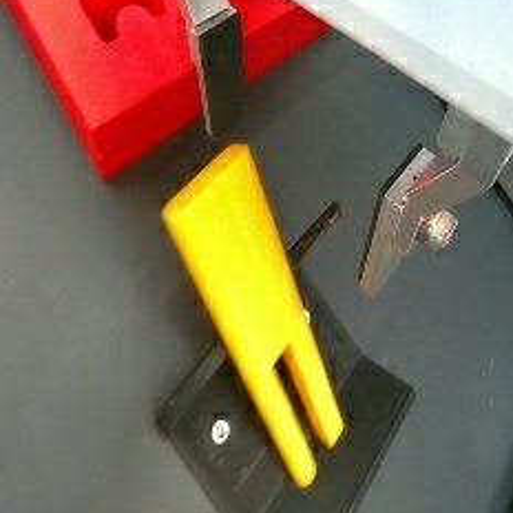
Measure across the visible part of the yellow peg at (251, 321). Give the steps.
Real span ~ 4.3 cm
Edge pixels: (219, 333), (301, 304)
Apparent span = sqrt((301 - 219)**2 + (333 - 304)**2) = 87 px
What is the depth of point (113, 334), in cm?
20.4
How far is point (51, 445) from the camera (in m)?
0.184
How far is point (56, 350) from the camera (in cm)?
19.4
